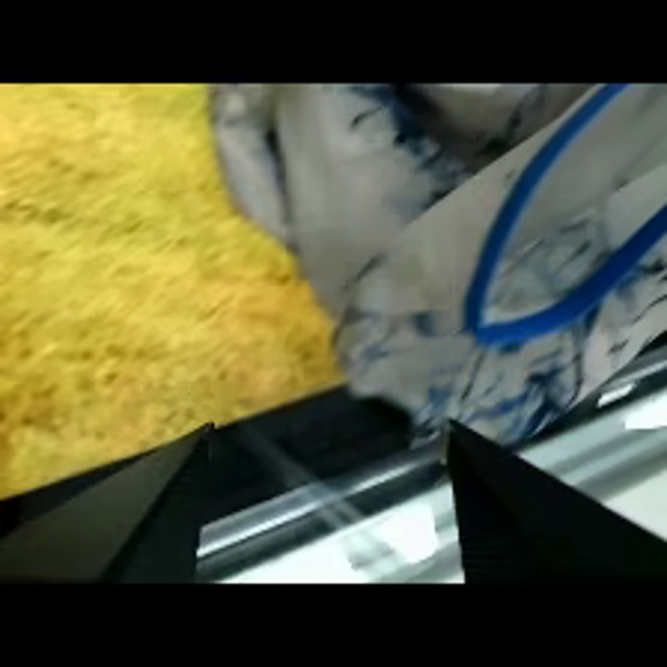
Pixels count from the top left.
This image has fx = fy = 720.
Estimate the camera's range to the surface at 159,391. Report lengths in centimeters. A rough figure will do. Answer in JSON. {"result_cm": 29}
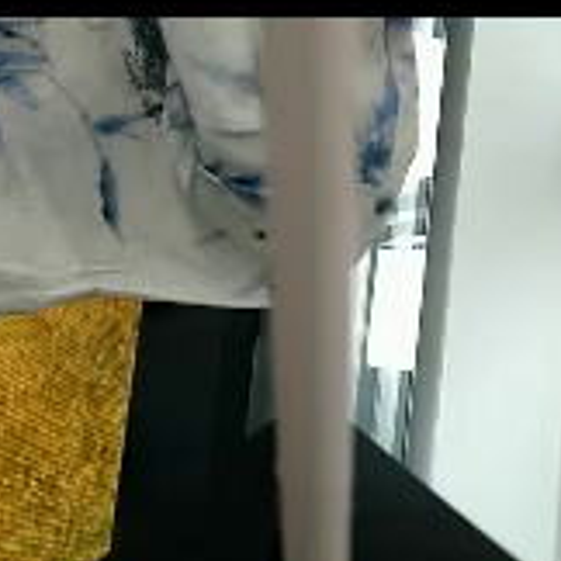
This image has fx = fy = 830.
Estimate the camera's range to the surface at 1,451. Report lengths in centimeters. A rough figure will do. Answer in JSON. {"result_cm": 24}
